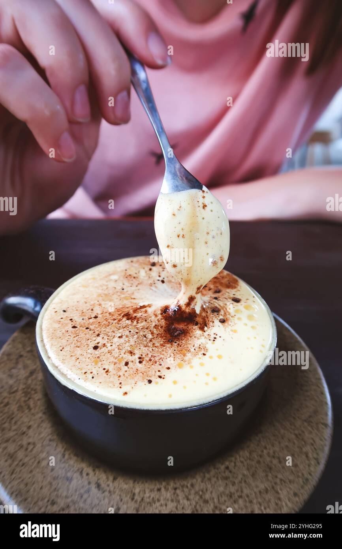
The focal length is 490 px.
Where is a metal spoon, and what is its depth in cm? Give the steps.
Pixel: (171, 162)
Opposite edges: (128, 51), (183, 190)
Apparent span = sqrt((183 - 128)**2 + (190 - 51)**2) = 149 px
True span ~ 6.0 cm
Depth = focal length * true span / apparent span = 490 * 6.0 / 149 = 19.7 cm
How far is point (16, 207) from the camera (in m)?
0.276
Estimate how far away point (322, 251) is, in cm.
27.9
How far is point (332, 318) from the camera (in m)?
0.225
